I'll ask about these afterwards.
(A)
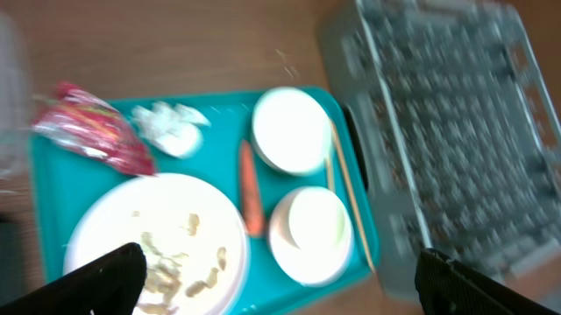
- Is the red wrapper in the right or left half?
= left
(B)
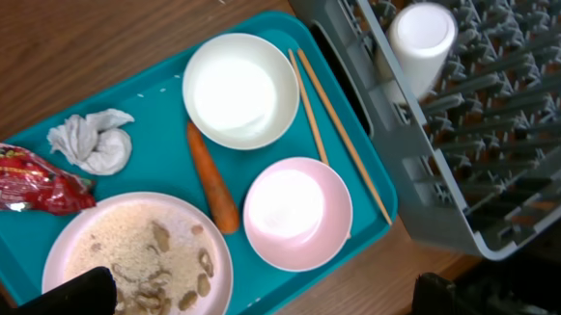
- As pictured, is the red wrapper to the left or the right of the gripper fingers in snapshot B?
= left
